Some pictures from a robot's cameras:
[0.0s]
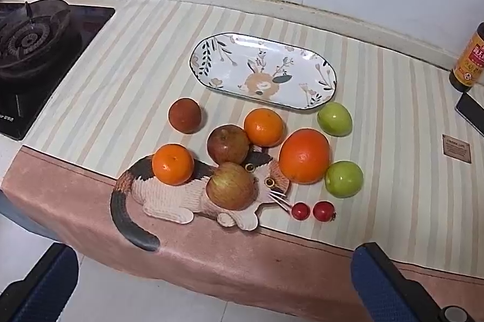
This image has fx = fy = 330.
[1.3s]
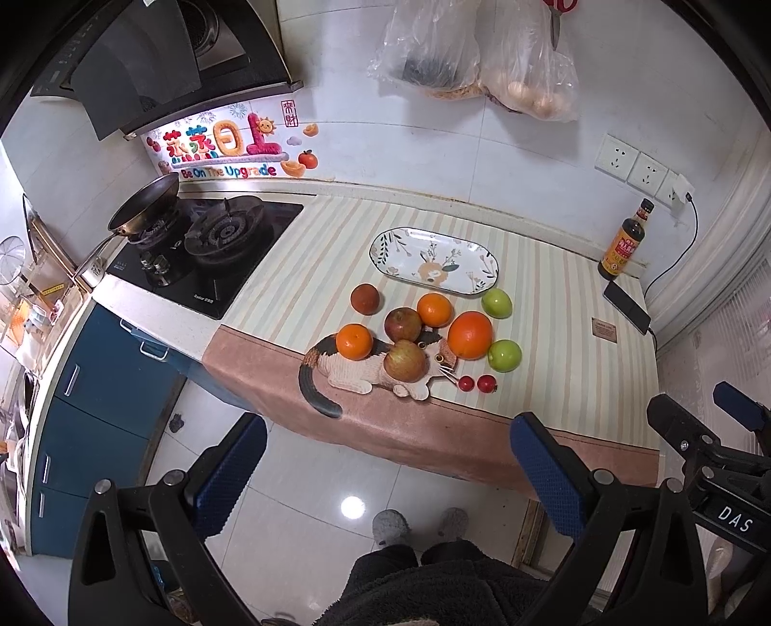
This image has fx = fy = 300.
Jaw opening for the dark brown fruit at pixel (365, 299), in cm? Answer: 6.2 cm.
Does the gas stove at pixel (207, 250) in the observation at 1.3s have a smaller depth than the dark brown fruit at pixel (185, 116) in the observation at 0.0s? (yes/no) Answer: No.
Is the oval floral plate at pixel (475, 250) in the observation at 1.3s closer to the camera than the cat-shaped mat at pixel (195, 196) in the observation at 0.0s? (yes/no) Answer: No.
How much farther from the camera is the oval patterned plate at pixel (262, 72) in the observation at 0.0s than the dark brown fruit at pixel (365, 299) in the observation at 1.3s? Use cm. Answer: 8.5 cm.
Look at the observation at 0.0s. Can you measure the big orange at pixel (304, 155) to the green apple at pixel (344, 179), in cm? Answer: 7.1 cm.
